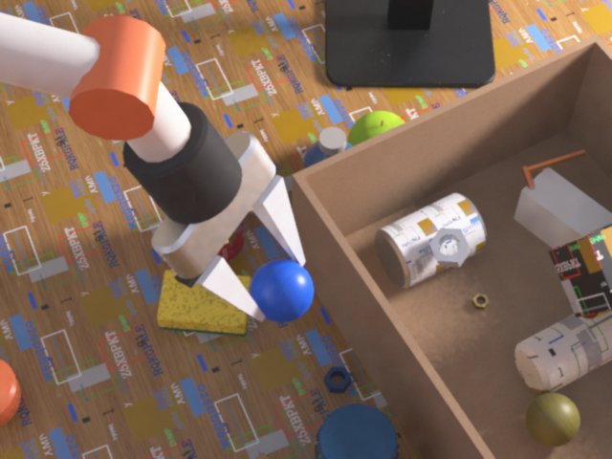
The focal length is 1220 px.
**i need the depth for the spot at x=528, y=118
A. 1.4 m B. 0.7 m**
A

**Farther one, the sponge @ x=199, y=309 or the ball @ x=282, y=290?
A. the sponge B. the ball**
A

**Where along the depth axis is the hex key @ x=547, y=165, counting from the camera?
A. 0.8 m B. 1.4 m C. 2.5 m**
B

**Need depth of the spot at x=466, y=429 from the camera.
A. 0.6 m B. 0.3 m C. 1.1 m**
C

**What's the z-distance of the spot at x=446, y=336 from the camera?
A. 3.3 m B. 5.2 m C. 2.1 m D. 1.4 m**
D

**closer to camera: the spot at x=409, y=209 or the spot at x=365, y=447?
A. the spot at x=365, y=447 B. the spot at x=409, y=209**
A

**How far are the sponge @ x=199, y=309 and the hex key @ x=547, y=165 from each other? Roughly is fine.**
0.4 m

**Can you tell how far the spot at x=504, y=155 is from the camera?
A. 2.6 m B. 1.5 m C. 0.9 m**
B

